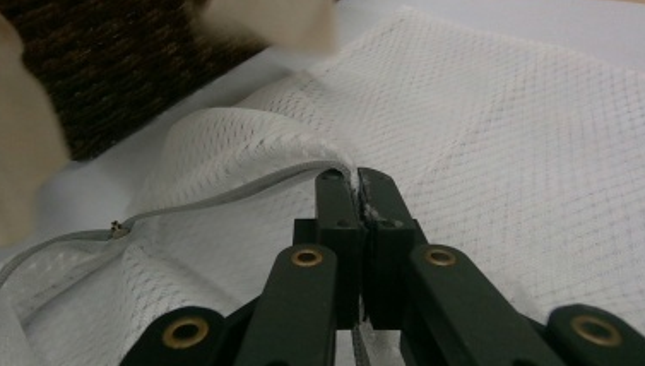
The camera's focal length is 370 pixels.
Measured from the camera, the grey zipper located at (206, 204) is nineteen centimetres away.
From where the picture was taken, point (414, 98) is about twenty-five centimetres away.
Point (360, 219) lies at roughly nine centimetres from the camera.
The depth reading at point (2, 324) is seventeen centimetres.
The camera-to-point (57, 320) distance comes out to eighteen centimetres.
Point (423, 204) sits nineteen centimetres from the camera.
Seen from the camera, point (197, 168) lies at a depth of twenty centimetres.
